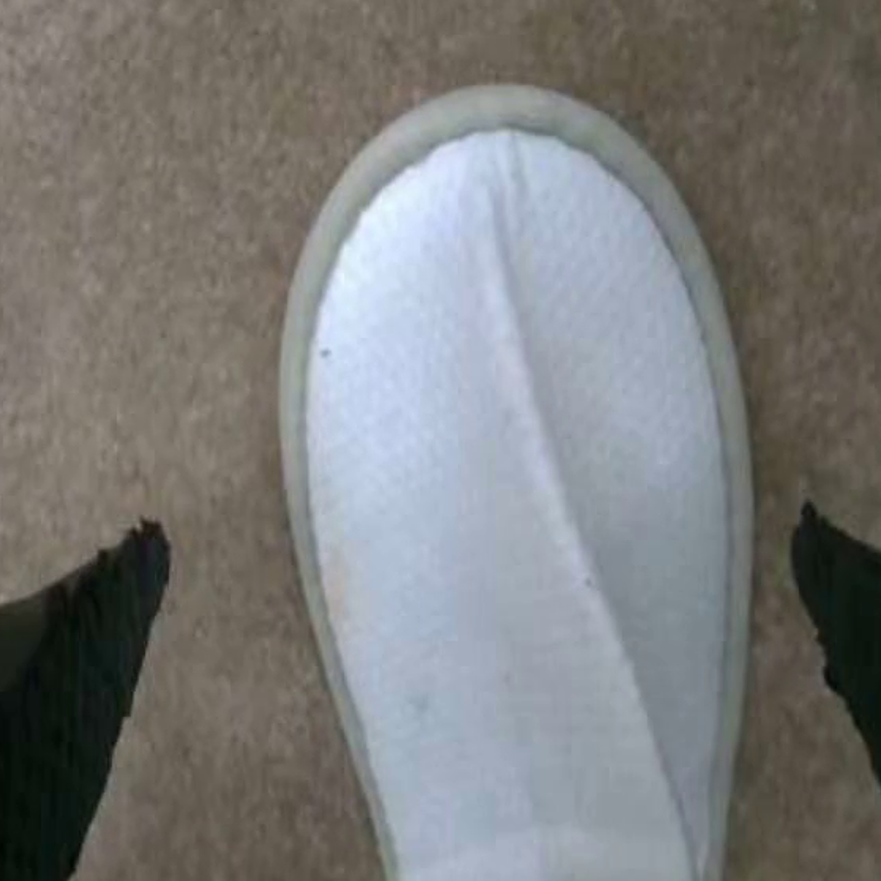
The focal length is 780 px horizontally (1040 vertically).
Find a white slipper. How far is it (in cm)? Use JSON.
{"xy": [517, 468], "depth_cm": 16.4}
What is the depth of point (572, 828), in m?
0.18
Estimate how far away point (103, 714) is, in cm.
10.4
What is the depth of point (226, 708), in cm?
23.4
